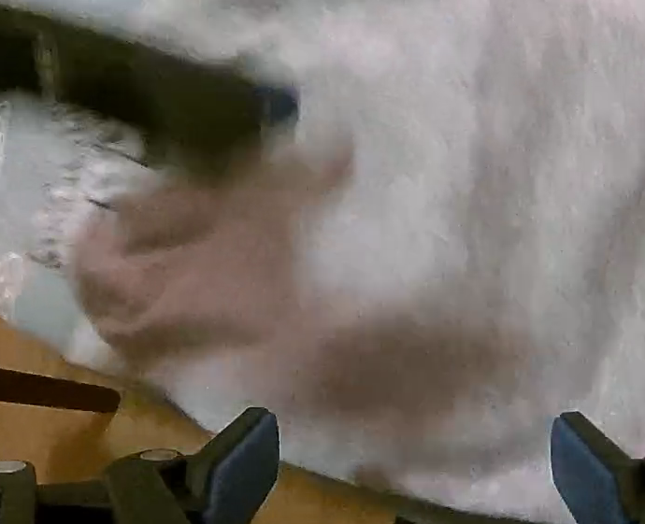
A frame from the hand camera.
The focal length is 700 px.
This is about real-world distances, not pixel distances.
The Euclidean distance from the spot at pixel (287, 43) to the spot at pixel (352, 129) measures 6 cm.
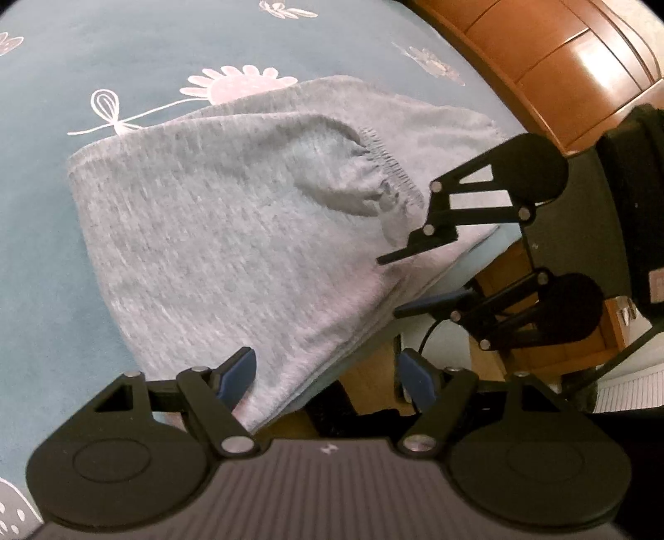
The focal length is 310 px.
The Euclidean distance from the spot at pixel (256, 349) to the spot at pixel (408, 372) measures 9 cm.
